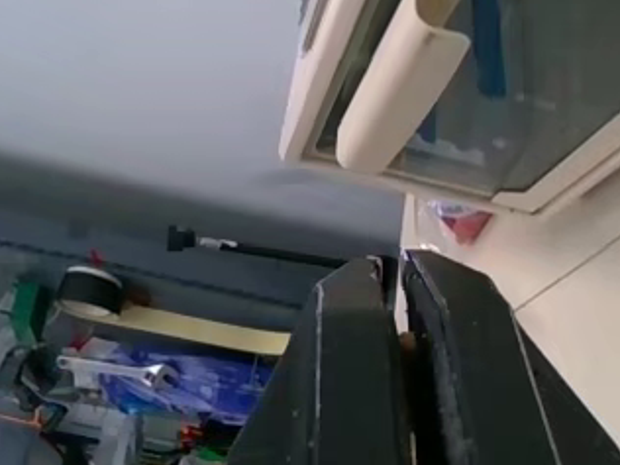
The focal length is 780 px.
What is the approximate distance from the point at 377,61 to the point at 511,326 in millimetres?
253

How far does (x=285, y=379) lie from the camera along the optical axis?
7.2 cm

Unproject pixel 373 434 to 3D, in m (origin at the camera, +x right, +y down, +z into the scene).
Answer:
(0.005, 0.016, 0.063)

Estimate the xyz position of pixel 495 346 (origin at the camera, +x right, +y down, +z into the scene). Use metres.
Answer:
(0.017, 0.011, 0.071)

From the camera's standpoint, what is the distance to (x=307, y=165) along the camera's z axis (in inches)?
17.76

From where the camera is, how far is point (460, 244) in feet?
2.120

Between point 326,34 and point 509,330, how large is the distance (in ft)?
0.930

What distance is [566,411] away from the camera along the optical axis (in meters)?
0.066

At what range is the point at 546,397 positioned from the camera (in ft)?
0.220

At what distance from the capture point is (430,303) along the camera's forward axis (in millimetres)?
79

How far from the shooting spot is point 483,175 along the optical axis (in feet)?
1.449

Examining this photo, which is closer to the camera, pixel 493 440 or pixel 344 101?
pixel 493 440

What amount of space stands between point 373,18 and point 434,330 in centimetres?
26.6

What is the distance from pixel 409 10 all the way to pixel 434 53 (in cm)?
1.8

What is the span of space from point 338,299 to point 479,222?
56.6 cm

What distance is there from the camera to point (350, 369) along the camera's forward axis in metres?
0.069

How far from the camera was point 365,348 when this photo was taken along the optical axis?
0.234 feet

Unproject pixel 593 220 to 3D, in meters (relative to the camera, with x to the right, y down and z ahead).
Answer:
(0.173, -0.007, 0.462)
